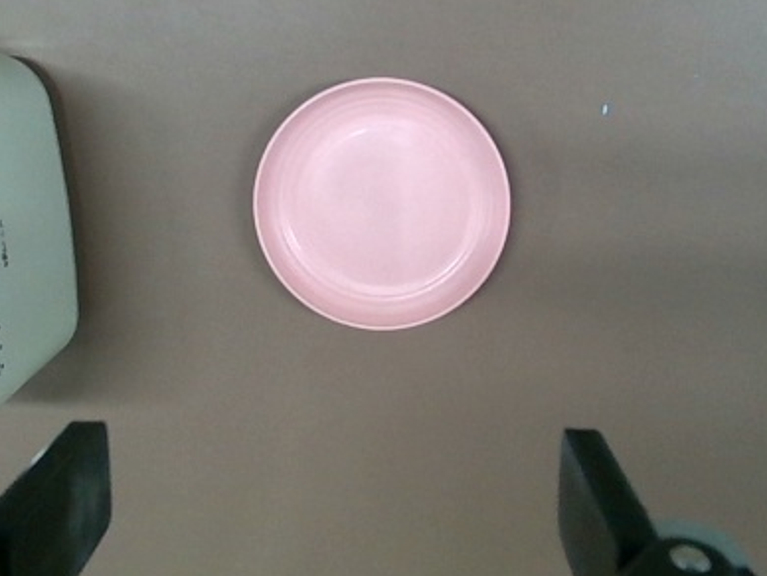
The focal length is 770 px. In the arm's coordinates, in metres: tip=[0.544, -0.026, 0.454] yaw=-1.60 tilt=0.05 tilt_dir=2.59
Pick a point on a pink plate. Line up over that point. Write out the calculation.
Pink plate: at (380, 183)
Where the gripper would land: (384, 186)
Error right in the image ≈ -0.003 m
Error up in the image ≈ 0.004 m
Image right, in the arm's axes = (cos(yaw), sin(yaw)) = (cos(-1.60), sin(-1.60)) = (-0.029, -1.000)
Image up, in the arm's axes = (-sin(yaw), cos(yaw)) = (1.000, -0.029)
Move = error right × image right + error up × image up = -0.003 × (-0.029, -1.000) + 0.004 × (1.000, -0.029) = (0.004, 0.003) m
Goal = tip + move = (0.544, -0.026) + (0.004, 0.003) = (0.548, -0.023) m
Length of the move = √(0.004² + 0.003²) = 0.005 m
Lined up to begin with (within 0.02 m)? 0.005 < 0.02, so yes
